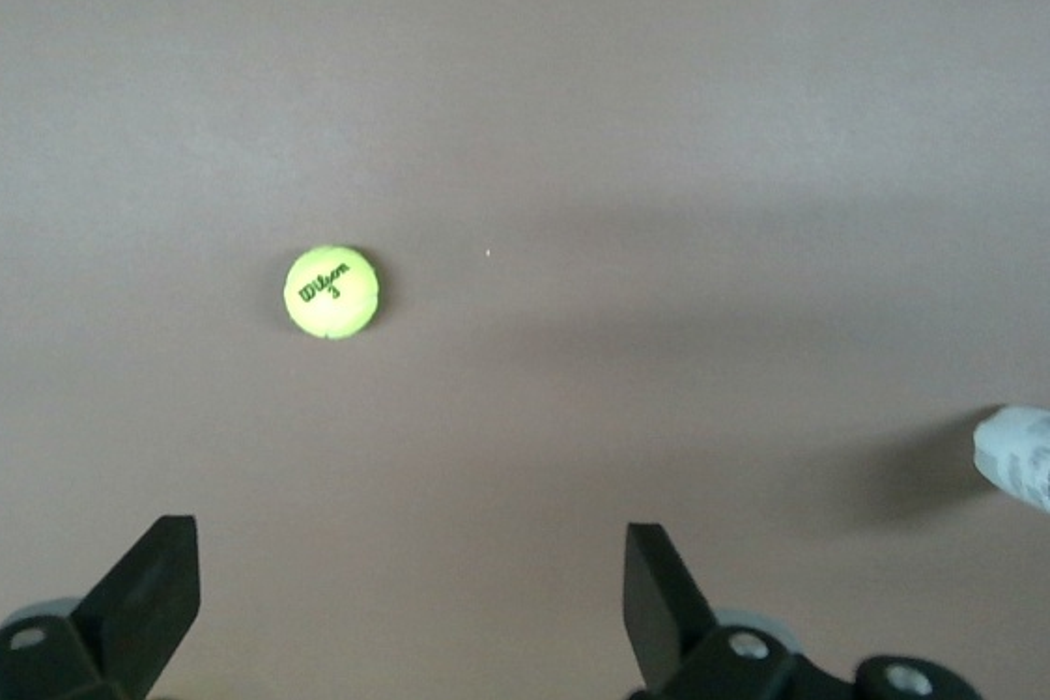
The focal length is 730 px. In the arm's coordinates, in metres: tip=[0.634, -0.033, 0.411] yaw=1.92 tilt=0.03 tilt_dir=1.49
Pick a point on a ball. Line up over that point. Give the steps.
Ball: at (329, 292)
Spot straight below the gripper: (432, 315)
Offset right in the picture ≈ -0.071 m
Offset up in the picture ≈ 0.026 m
Picture right, in the arm's axes = (cos(yaw), sin(yaw)) = (cos(1.92), sin(1.92)) = (-0.342, 0.940)
Picture up, in the arm's axes = (-sin(yaw), cos(yaw)) = (-0.940, -0.342)
Move = offset right × picture right + offset up × picture up = -0.071 × (-0.342, 0.940) + 0.026 × (-0.940, -0.342) = (0.000, -0.076) m
Goal = tip + move = (0.634, -0.033) + (0.000, -0.076) = (0.634, -0.109) m
Distance to move = √(0.000² + (-0.076)²) = 0.076 m
Lined up already (within 0.02 m)? 0.076 ≥ 0.02, so no
